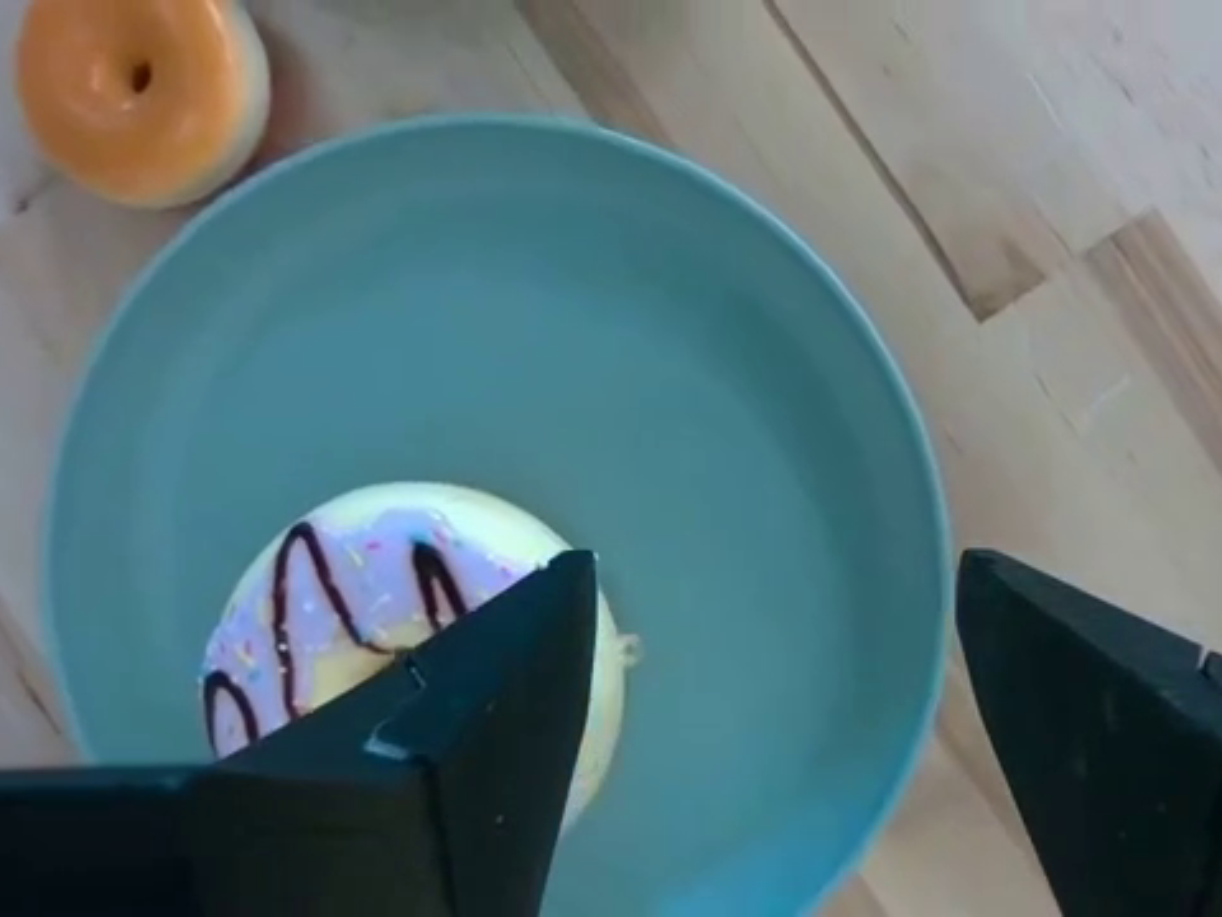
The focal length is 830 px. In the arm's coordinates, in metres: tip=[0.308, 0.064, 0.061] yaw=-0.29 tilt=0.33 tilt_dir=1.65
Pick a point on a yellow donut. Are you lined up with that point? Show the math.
Yellow donut: at (141, 75)
Where the gripper would land: (806, 529)
Error right in the image ≈ -0.137 m
Error up in the image ≈ 0.094 m
Image right, in the arm's axes = (cos(yaw), sin(yaw)) = (cos(-0.29), sin(-0.29)) = (0.958, -0.286)
Image up, in the arm's axes = (-sin(yaw), cos(yaw)) = (0.286, 0.958)
Move = error right * image right + error up * image up = -0.137 * (0.958, -0.286) + 0.094 * (0.286, 0.958) = (-0.104, 0.129) m
New position = tip + move = (0.308, 0.064) + (-0.104, 0.129) = (0.204, 0.193) m
Distance to move = sqrt((-0.104)^2 + 0.129^2) = 0.166 m
Lined up (within 0.02 m)? 0.166 >= 0.02, so no
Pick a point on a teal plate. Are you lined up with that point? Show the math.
Teal plate: at (484, 304)
Where the gripper would land: (806, 529)
Error right in the image ≈ -0.069 m
Error up in the image ≈ 0.048 m
Image right, in the arm's axes = (cos(yaw), sin(yaw)) = (cos(-0.29), sin(-0.29)) = (0.958, -0.286)
Image up, in the arm's axes = (-sin(yaw), cos(yaw)) = (0.286, 0.958)
Move = error right * image right + error up * image up = -0.069 * (0.958, -0.286) + 0.048 * (0.286, 0.958) = (-0.052, 0.066) m
New position = tip + move = (0.308, 0.064) + (-0.052, 0.066) = (0.256, 0.130) m
Distance to move = sqrt((-0.052)^2 + 0.066^2) = 0.084 m
Lined up (within 0.02 m)? 0.084 >= 0.02, so no
